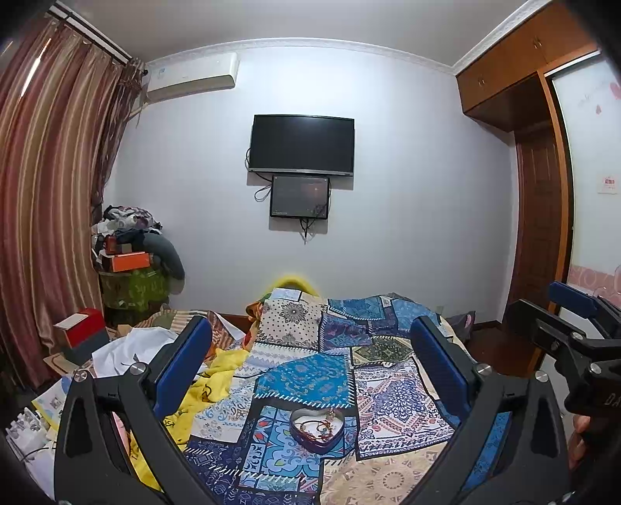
1. Depth reading at the rumpled yellow cloth near (217, 383)?
(1) 29.0 centimeters (2) 52.7 centimeters
(2) 52.7 centimeters
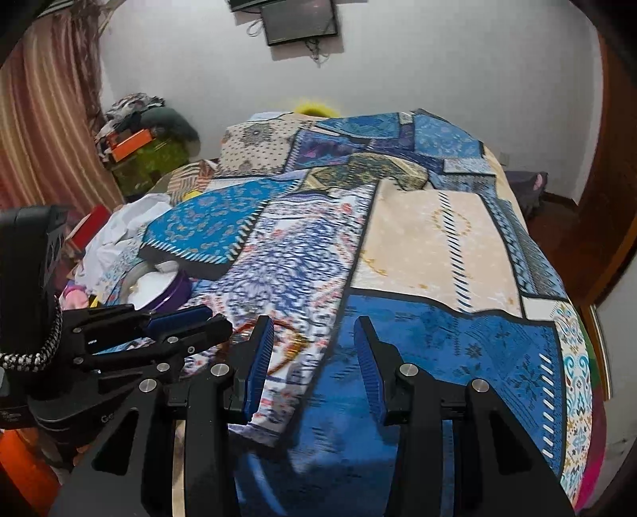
2. Depth reading at the box near (163, 288)?
(1) 8.2 centimeters (2) 14.6 centimeters (3) 25.8 centimeters
(3) 25.8 centimeters
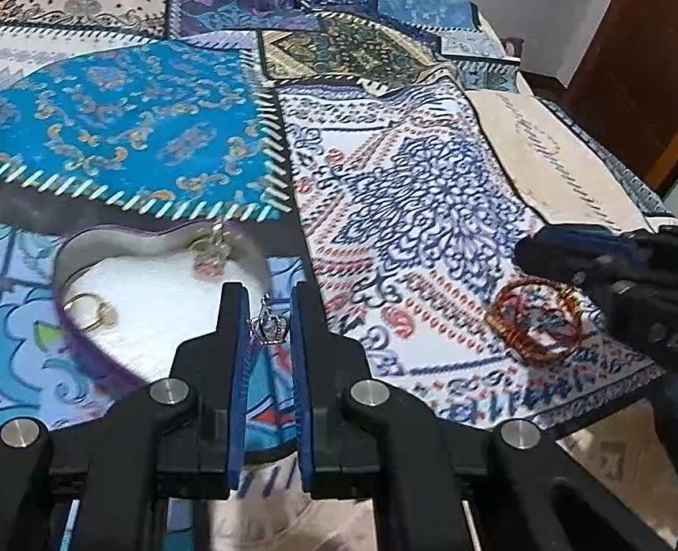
3. Depth reading at the bedspread near (430, 180)?
(1) 14.9 centimeters (2) 56.6 centimeters (3) 29.1 centimeters
(3) 29.1 centimeters
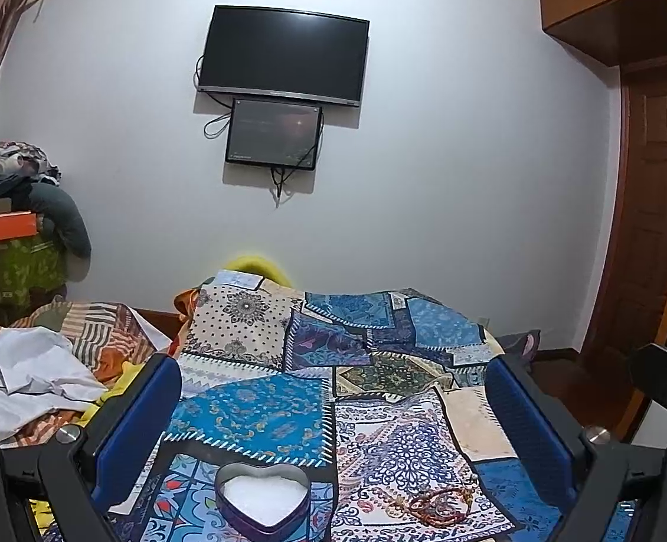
4. Depth reading at the patchwork bedspread near (272, 405)?
(1) 29.5 centimeters (2) 51.6 centimeters (3) 90.2 centimeters (4) 16.9 centimeters
(2) 51.6 centimeters
